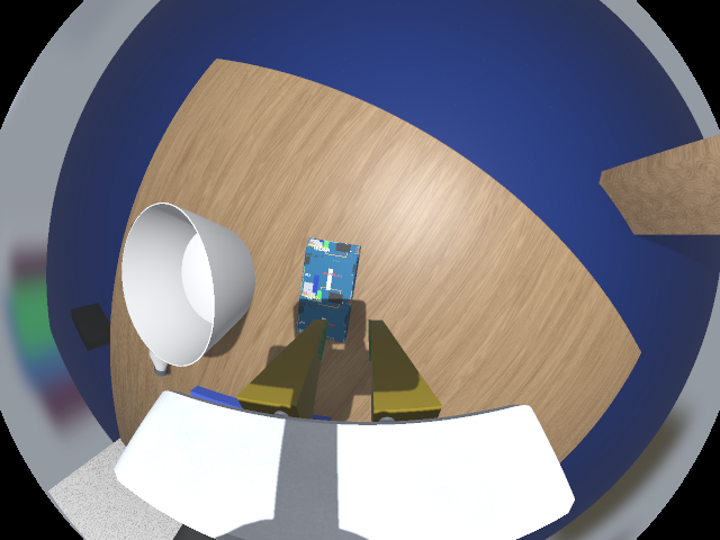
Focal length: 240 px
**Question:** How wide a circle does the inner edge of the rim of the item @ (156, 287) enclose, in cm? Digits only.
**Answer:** 19.6

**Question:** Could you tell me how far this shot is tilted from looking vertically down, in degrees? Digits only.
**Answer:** 8

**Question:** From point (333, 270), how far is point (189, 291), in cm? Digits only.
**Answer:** 26.3

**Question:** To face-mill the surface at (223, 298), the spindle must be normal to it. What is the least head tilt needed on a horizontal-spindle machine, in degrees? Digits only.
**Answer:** 9

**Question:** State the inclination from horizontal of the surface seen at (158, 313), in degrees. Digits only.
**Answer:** 80

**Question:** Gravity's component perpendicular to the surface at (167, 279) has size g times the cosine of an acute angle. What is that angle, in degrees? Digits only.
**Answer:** 79

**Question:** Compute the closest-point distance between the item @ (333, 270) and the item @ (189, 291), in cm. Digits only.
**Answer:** 7.2

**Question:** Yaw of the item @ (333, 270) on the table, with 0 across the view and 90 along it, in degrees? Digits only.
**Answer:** 81

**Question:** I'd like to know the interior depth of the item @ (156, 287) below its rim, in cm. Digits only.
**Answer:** 11.4

